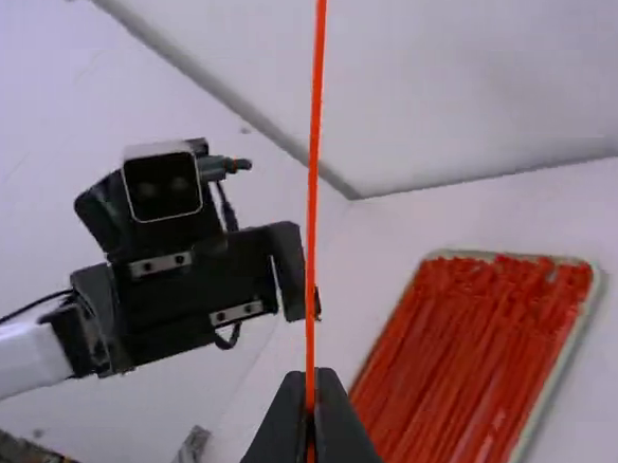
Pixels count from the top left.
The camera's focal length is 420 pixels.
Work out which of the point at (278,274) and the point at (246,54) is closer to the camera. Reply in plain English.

It's the point at (278,274).

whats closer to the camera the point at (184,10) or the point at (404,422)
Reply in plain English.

It looks like the point at (404,422) is nearer.

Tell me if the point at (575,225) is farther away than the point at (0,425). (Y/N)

N

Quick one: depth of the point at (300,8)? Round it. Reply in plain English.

About 56 centimetres.

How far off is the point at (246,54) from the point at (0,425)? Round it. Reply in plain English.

Roughly 82 centimetres.

